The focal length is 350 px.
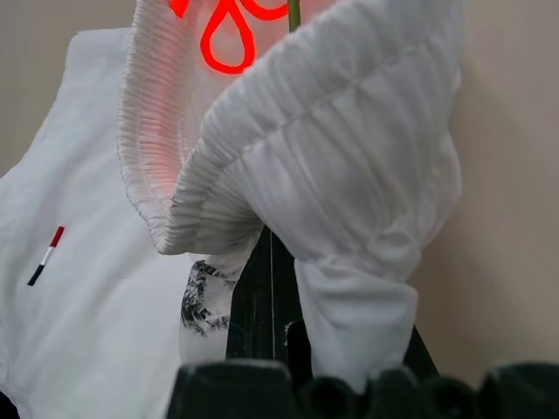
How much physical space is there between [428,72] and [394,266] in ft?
0.156

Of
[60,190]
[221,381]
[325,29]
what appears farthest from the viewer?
[60,190]

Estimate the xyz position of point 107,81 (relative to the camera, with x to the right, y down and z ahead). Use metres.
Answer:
(-0.128, -0.098, 0.263)

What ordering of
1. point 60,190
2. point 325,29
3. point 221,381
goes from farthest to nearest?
1. point 60,190
2. point 325,29
3. point 221,381

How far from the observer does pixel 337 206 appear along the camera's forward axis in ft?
0.260

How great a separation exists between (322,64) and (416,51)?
2.3 centimetres

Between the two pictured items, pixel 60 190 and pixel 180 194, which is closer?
pixel 180 194

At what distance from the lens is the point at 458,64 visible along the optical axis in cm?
8.9

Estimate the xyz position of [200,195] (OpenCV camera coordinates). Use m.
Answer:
(-0.016, -0.003, 0.076)

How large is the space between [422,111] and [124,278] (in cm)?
19.1

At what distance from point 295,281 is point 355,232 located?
0.061 feet

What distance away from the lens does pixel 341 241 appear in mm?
78

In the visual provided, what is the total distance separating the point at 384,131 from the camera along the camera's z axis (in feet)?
0.271

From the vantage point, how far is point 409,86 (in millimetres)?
82

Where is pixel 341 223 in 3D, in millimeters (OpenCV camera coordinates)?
(15, 3, 79)

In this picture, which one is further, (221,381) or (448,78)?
(448,78)

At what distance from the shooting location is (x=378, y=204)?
3.29 inches

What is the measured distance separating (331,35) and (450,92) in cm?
3.6

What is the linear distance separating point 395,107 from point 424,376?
59mm

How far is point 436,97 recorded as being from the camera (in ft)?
0.278

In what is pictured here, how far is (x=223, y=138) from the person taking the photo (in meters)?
0.076

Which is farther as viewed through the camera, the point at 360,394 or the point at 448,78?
the point at 448,78

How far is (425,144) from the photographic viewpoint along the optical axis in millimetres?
86
